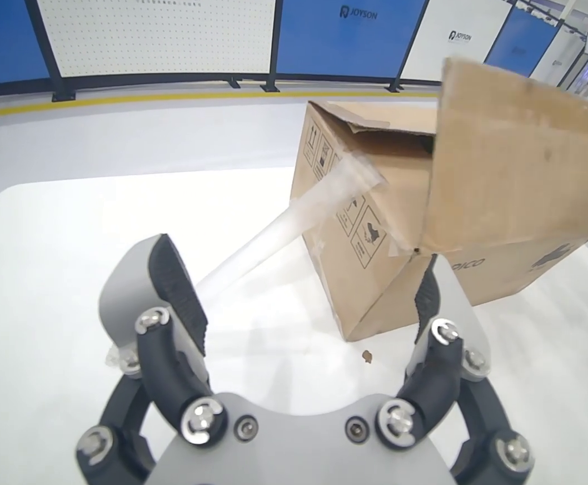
How far are the point at <248, 178> and the point at <203, 157> from each other (inches)? Write numbers in words. Answer: forty-six inches
The point at <547, 478> — depth (inches)? Write numbers in words. Answer: nine inches
Given the point at <424, 418> and the point at <372, 234>, return the one closer to the camera. Answer: the point at <424, 418>
Answer this for the image: the point at <248, 178> closer to the camera than the point at <29, 338>? True or false? Answer: false
Guess how far the point at <105, 171> is from the lens. Report lengths in inches. Write numbers in words. Answer: fifty-one inches
Can you measure the point at <424, 418> to the point at <105, 171> (inches)? Write numbers in words. Answer: sixty-four inches
So how far away from us is the point at <203, 157> in this picture (inches)? Write numbers in words. Answer: fifty-eight inches
Q: distance between the point at <372, 234> and the point at <547, 478> (inches)? Write numbers in words. Answer: thirteen inches
